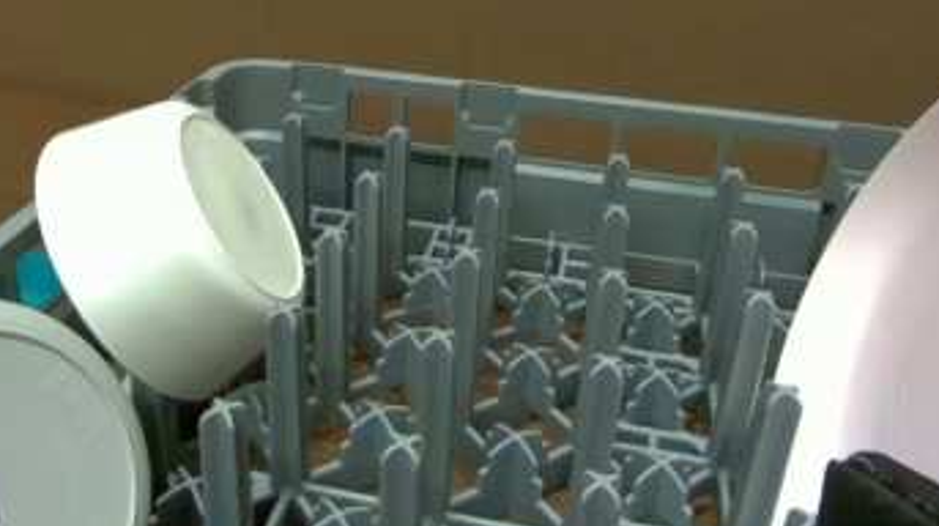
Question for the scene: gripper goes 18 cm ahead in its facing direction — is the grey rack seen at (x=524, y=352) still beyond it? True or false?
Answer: true
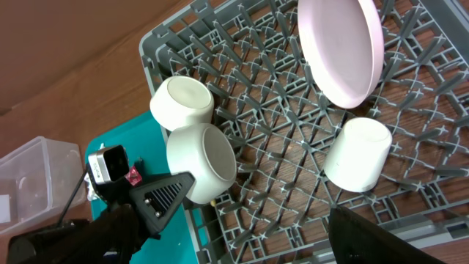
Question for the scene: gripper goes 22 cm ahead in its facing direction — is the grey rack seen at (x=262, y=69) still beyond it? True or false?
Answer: true
